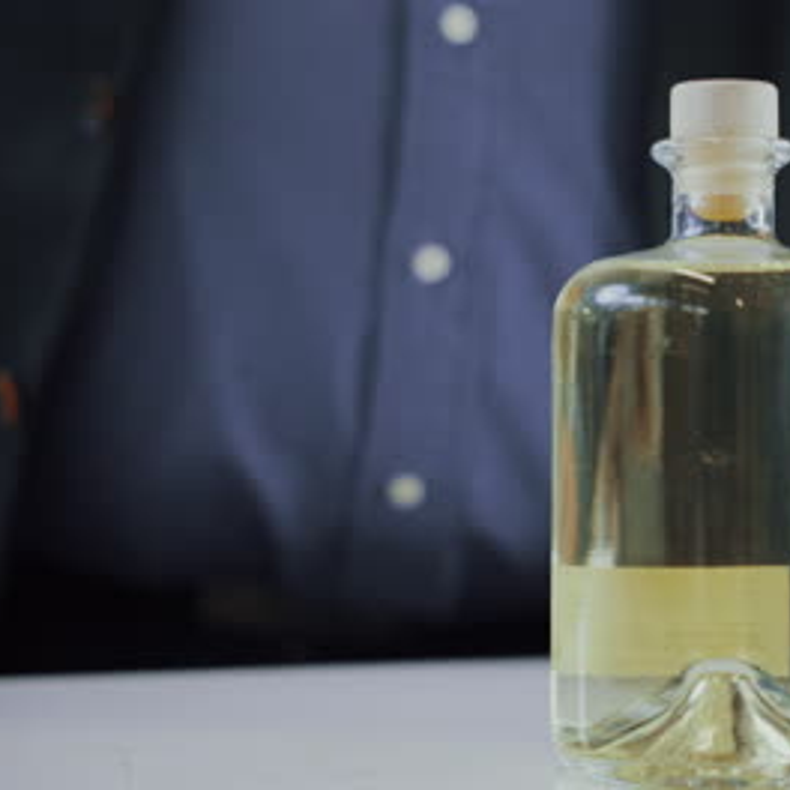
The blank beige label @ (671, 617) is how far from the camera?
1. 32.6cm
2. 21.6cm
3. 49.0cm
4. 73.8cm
4. 73.8cm
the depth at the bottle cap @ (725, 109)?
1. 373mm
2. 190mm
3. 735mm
3. 735mm
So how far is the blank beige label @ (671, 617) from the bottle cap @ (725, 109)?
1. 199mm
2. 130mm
2. 130mm
